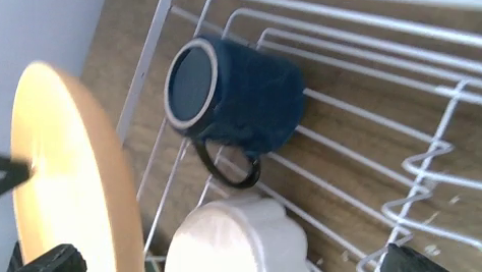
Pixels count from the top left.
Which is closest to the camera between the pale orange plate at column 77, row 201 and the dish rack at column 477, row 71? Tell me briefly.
The dish rack, it seems.

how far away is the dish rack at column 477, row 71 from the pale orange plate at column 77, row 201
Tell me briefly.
That's roughly 294 mm.

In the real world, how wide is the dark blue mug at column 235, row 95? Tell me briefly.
Roughly 114 mm.

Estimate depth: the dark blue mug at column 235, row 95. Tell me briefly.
It's roughly 287 mm from the lens.

